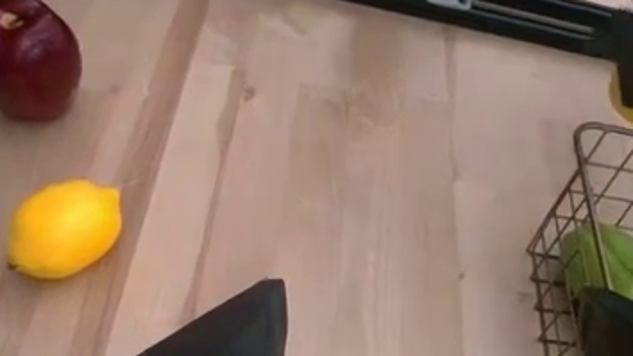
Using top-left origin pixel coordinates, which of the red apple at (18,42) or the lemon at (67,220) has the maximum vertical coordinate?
the lemon
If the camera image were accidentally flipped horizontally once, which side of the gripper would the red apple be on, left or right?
right
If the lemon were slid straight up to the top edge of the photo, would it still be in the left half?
yes
